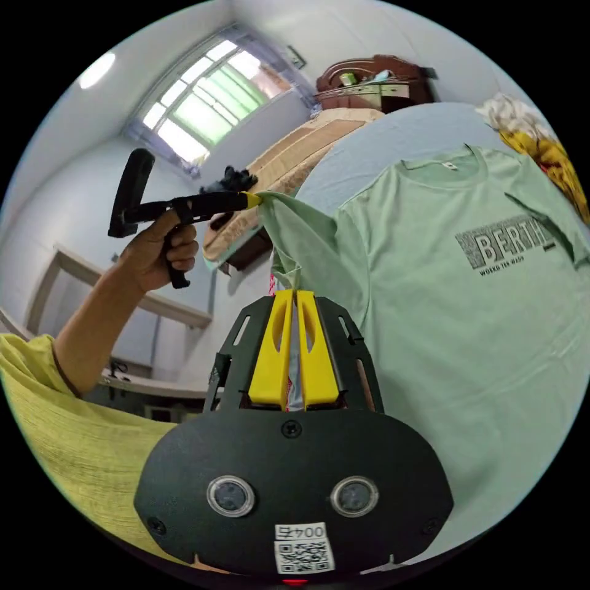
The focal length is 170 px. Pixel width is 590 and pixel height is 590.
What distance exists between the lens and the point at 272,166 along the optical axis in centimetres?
176.3

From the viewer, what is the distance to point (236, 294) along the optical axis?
7.419ft

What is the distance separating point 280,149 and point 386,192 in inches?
100.43

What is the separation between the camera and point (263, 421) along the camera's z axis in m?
0.05

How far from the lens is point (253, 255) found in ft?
7.27

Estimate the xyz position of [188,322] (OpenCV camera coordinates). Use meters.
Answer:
(-1.534, 0.313, 2.168)

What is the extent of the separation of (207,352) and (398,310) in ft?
8.34

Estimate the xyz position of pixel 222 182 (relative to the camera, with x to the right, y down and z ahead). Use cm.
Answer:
(-92.8, -149.0, 177.3)

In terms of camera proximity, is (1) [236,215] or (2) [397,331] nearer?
(2) [397,331]

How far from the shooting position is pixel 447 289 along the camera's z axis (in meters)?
0.20

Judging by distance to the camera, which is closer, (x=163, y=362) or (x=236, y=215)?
(x=236, y=215)

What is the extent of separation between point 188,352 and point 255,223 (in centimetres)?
232.5

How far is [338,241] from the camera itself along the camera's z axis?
33.8cm

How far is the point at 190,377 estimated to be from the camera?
228.8 centimetres

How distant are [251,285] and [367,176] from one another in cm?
192.2

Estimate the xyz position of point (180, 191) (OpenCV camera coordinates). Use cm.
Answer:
(-219.0, -207.6, 245.9)

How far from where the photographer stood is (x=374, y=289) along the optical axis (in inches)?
10.82

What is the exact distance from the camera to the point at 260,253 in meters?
2.23

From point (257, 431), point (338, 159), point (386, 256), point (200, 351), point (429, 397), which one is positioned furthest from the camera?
point (200, 351)

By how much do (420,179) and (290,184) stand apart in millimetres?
1532

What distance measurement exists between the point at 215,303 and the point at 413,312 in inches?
105.30

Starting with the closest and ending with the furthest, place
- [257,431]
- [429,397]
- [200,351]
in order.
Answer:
[257,431] → [429,397] → [200,351]

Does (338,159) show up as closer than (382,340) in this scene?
No
